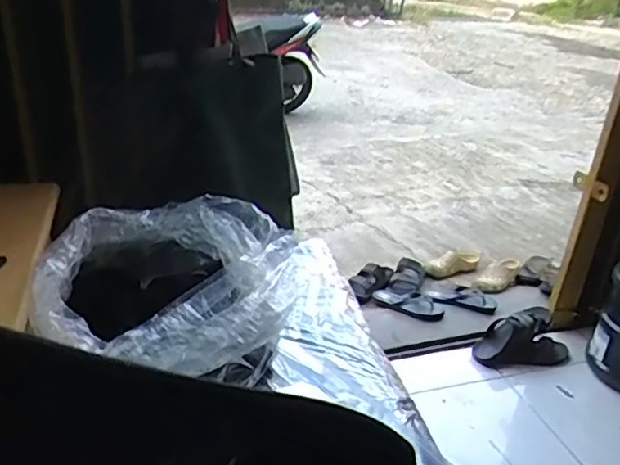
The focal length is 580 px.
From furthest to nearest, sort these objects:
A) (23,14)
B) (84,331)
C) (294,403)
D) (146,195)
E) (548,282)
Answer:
(548,282)
(146,195)
(23,14)
(84,331)
(294,403)

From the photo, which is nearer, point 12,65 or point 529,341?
point 12,65

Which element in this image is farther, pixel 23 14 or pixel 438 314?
pixel 438 314

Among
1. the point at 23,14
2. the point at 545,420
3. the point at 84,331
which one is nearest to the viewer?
the point at 84,331

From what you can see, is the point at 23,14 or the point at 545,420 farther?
the point at 545,420

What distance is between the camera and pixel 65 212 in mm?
1245

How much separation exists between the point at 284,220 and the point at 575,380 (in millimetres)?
1063

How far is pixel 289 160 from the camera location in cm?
128.4

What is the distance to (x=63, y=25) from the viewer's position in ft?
3.62

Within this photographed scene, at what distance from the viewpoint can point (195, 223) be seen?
3.079ft

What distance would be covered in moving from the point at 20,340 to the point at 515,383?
1801mm

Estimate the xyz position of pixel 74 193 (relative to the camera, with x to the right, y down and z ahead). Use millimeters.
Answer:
(-496, -82, 1235)

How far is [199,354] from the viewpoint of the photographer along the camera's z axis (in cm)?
68.4

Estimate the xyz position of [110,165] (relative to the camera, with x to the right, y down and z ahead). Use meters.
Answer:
(-0.421, -0.140, 1.232)

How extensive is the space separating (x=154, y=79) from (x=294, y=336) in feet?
1.92

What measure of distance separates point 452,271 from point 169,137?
1.48 metres

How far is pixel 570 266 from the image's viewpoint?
6.394 ft

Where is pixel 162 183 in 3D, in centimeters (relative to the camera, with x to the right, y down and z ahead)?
(-31.6, -10.4, 125.0)

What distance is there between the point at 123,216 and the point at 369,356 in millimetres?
438

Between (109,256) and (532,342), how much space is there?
141.0 centimetres

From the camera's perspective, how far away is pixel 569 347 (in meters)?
1.86

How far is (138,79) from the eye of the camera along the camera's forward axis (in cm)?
114.7

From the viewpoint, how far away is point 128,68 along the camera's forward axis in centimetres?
113.9
